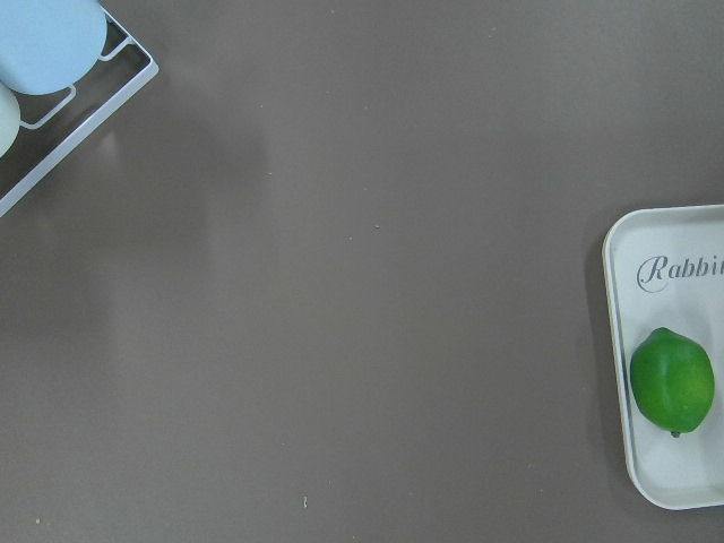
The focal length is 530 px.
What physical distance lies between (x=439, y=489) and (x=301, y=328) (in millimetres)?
153

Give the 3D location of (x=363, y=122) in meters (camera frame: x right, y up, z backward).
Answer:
(0.001, 0.116, -0.401)

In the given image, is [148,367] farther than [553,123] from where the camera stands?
No

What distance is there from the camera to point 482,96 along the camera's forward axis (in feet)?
1.34

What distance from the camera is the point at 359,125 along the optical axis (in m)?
0.40

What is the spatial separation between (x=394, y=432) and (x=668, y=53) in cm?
36.9

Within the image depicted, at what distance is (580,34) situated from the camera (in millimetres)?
417

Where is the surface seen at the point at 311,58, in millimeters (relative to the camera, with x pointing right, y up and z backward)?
(-39, 166, -403)

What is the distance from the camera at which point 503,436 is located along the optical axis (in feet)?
1.27

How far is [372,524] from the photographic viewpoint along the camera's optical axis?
0.38 metres

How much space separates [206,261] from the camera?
0.39 meters

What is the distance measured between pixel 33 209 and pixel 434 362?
314 mm

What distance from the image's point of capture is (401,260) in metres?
0.39

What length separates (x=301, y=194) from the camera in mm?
394

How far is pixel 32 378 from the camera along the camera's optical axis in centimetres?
37.2

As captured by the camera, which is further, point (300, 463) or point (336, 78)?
point (336, 78)

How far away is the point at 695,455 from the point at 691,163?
0.735 feet

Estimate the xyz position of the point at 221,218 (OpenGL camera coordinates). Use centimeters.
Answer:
(-10.4, 4.1, -38.9)

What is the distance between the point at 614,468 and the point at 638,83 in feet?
0.98

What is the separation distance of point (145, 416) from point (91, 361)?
5.6cm
